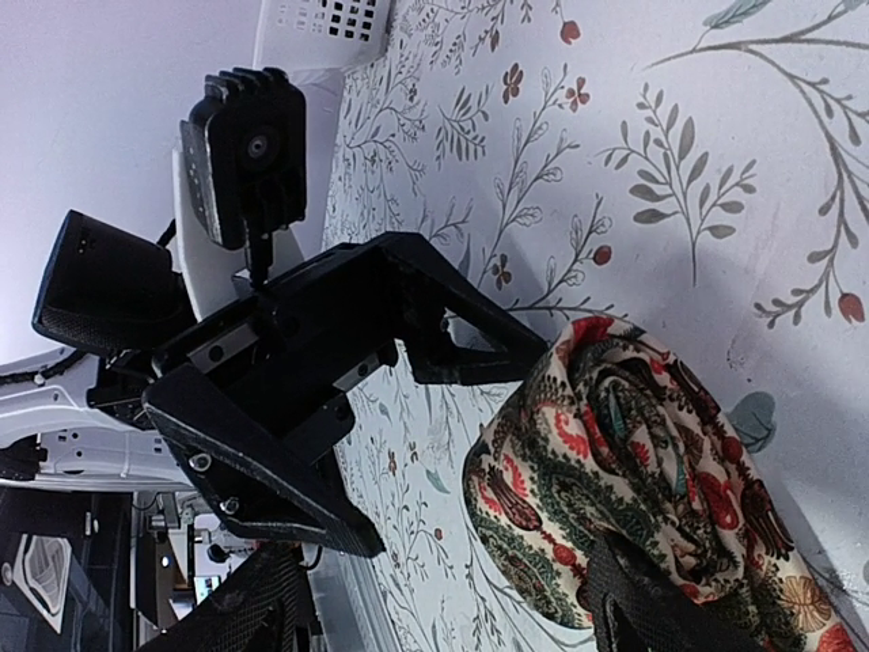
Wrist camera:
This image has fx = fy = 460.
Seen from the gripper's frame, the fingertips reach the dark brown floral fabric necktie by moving 33mm to the right, 30mm up and 4mm forward.
